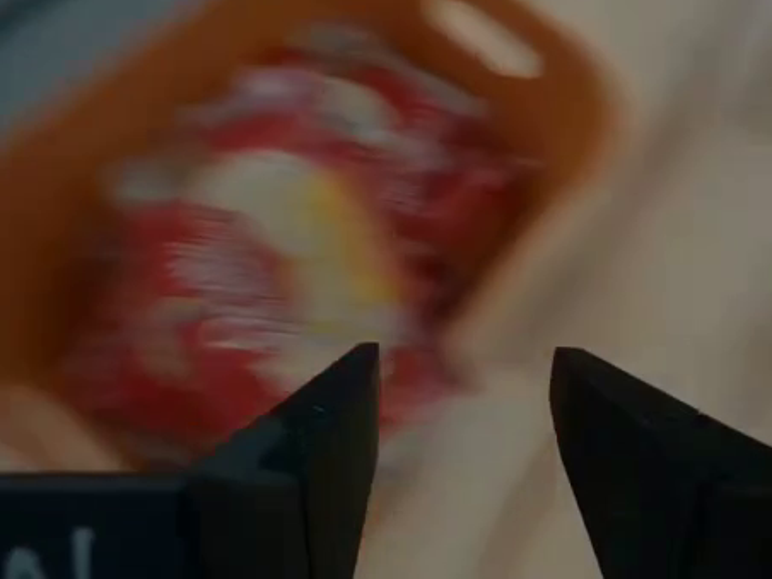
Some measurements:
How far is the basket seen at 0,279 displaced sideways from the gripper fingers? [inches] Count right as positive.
-7.0
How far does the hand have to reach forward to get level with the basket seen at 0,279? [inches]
4.1
